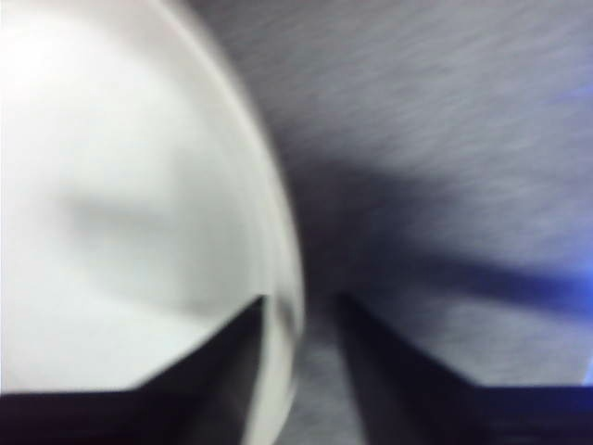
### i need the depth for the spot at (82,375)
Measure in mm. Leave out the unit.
182

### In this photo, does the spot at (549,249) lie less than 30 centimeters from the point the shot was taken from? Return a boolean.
True

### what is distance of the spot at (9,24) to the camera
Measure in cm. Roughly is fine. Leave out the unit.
14

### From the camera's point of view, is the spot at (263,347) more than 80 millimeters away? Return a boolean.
True

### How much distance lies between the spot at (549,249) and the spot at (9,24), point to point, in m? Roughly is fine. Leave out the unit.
0.18

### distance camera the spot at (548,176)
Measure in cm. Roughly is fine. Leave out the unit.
10

